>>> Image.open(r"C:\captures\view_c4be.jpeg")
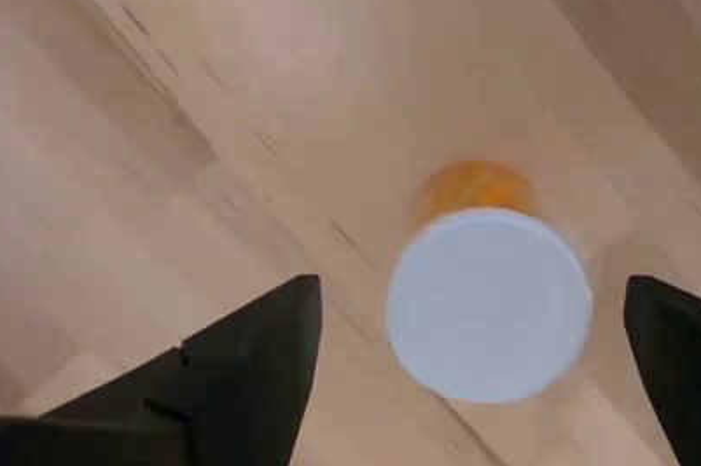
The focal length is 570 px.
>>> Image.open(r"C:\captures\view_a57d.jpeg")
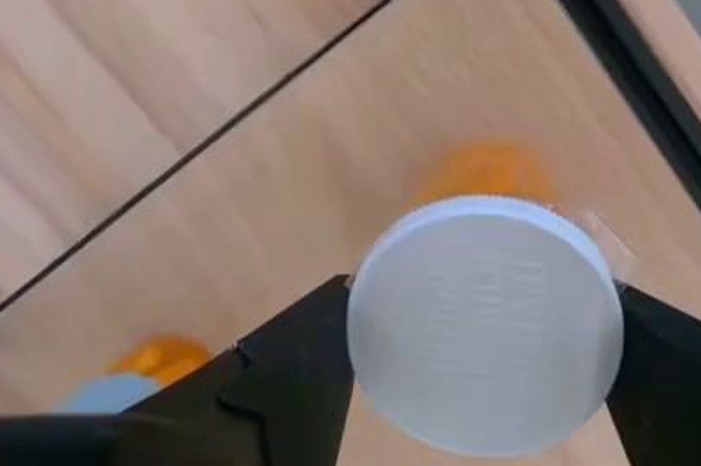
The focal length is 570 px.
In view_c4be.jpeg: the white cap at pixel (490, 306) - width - 4.5 cm
